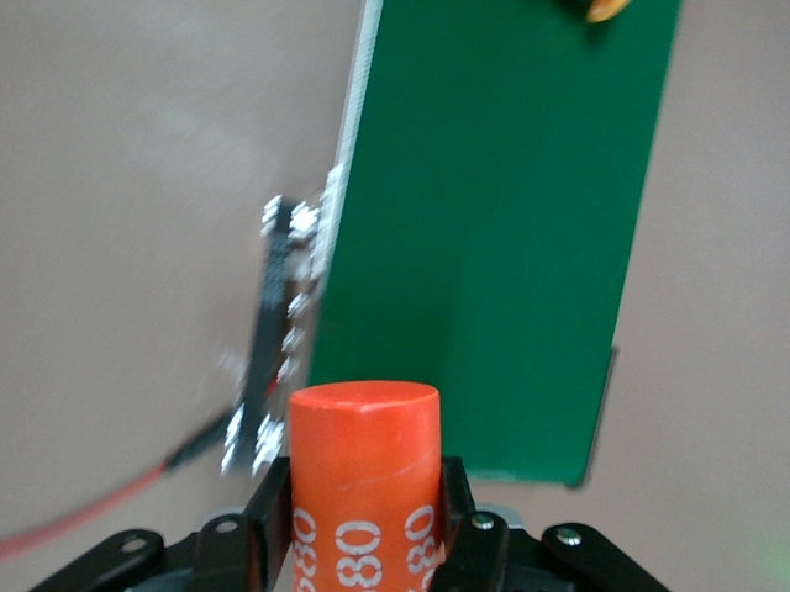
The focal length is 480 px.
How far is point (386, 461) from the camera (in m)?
0.12
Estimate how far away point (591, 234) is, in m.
0.23
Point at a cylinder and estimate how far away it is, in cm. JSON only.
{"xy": [365, 438], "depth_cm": 12.2}
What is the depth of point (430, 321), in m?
0.22
